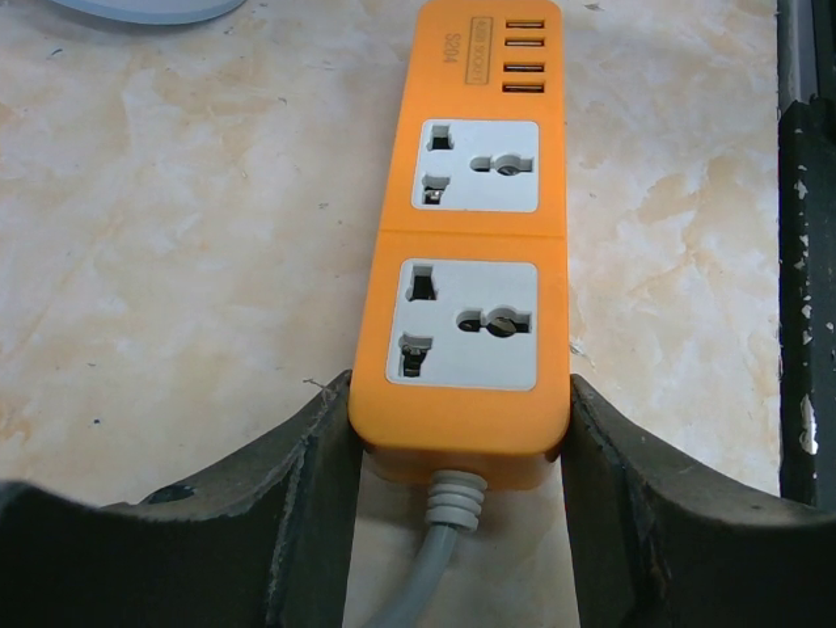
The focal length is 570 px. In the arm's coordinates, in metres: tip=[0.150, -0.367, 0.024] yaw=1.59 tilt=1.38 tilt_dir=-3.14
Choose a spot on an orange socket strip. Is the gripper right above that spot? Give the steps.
Orange socket strip: at (438, 418)
Going straight down, the gripper lands at: (461, 386)
Offset right in the picture ≈ -0.006 m
Offset up in the picture ≈ -0.016 m
Picture right, in the arm's axes = (cos(yaw), sin(yaw)) = (cos(1.59), sin(1.59)) = (-0.019, 1.000)
Picture up, in the arm's axes = (-sin(yaw), cos(yaw)) = (-1.000, -0.019)
Move = offset right · picture right + offset up · picture up = -0.006 · (-0.019, 1.000) + (-0.016) · (-1.000, -0.019) = (0.016, -0.006) m
Goal = tip + move = (0.150, -0.367) + (0.016, -0.006) = (0.166, -0.373) m
Length of the move = √(0.016² + (-0.006)²) = 0.017 m
Lined up (within 0.02 m)? 0.017 < 0.02, so yes
